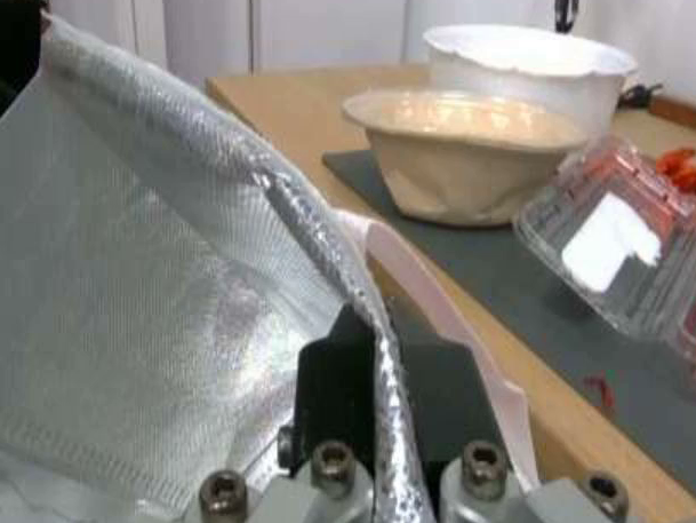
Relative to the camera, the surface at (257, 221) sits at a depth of 15 cm.
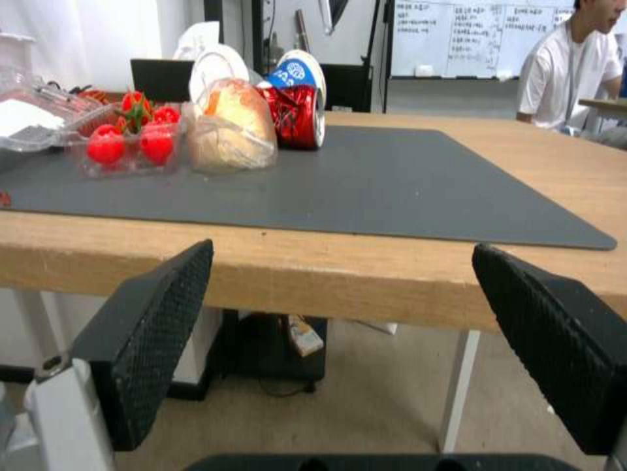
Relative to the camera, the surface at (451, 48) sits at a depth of 228 cm.
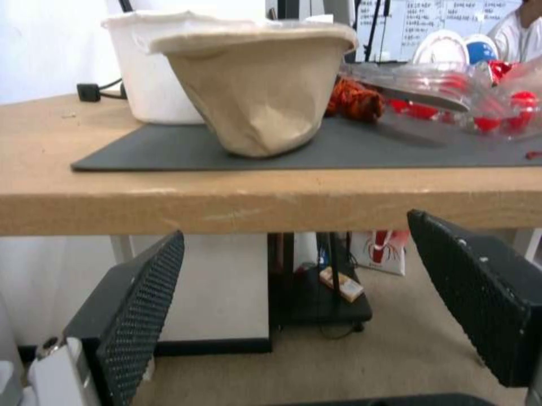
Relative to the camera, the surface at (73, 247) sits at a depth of 88 cm.
